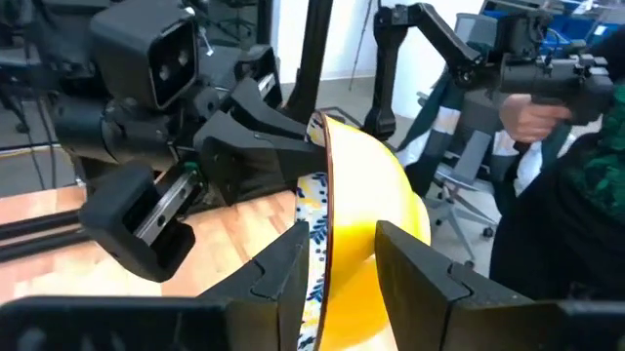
Pixel [472, 171] and pixel [104, 94]: which one is nearer to the camera?
pixel [104, 94]
From this vantage point, how far off is pixel [423, 53]?
2.85m
Compute the norm of the vector from pixel [466, 256] to pixel [157, 132].
2.07m
